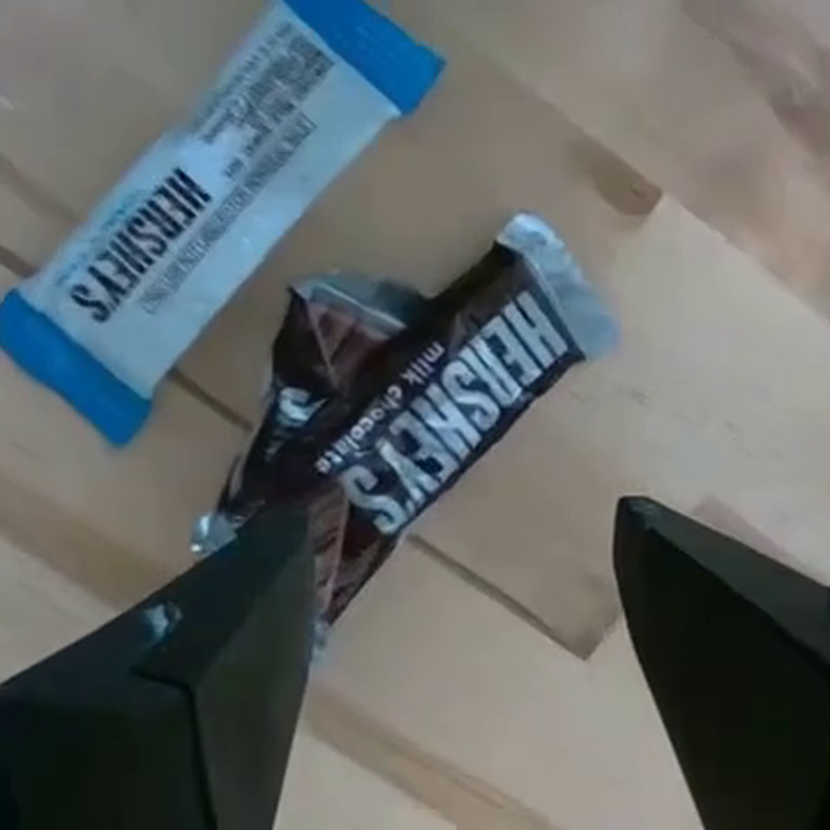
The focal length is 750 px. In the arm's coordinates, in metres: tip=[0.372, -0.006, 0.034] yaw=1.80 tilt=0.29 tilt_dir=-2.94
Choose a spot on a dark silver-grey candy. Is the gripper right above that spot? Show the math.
Dark silver-grey candy: pixel (418, 420)
Where the gripper would land: (467, 486)
Offset right in the picture ≈ -0.010 m
Offset up in the picture ≈ 0.015 m
Picture right, in the arm's axes = (cos(yaw), sin(yaw)) = (cos(1.80), sin(1.80)) = (-0.227, 0.974)
Picture up, in the arm's axes = (-sin(yaw), cos(yaw)) = (-0.974, -0.227)
Move = offset right · picture right + offset up · picture up = -0.010 · (-0.227, 0.974) + 0.015 · (-0.974, -0.227) = (-0.012, -0.013) m
Goal = tip + move = (0.372, -0.006) + (-0.012, -0.013) = (0.360, -0.019) m
Distance to move = √((-0.012)² + (-0.013)²) = 0.018 m
Lined up (within 0.02 m)? 0.018 < 0.02, so yes
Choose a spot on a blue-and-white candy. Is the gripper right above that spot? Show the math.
Blue-and-white candy: pixel (210, 213)
Where the gripper would land: (467, 486)
Offset right in the picture ≈ -0.048 m
Offset up in the picture ≈ 0.051 m
Picture right, in the arm's axes = (cos(yaw), sin(yaw)) = (cos(1.80), sin(1.80)) = (-0.227, 0.974)
Picture up, in the arm's axes = (-sin(yaw), cos(yaw)) = (-0.974, -0.227)
Move = offset right · picture right + offset up · picture up = -0.048 · (-0.227, 0.974) + 0.051 · (-0.974, -0.227) = (-0.039, -0.058) m
Goal = tip + move = (0.372, -0.006) + (-0.039, -0.058) = (0.333, -0.064) m
Distance to move = √((-0.039)² + (-0.058)²) = 0.070 m
Lined up (within 0.02 m)? 0.070 ≥ 0.02, so no
